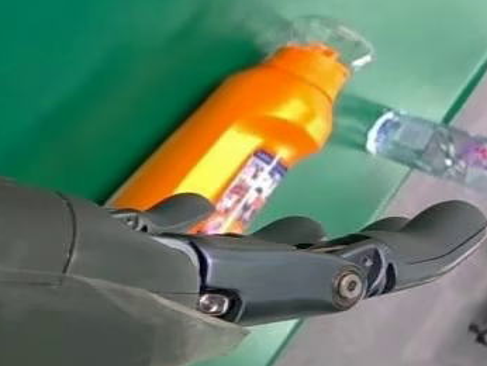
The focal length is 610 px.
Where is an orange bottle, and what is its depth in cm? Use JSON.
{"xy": [259, 127], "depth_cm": 35.5}
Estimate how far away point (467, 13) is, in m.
0.620
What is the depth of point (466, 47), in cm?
63.8
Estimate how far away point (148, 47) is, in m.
0.343
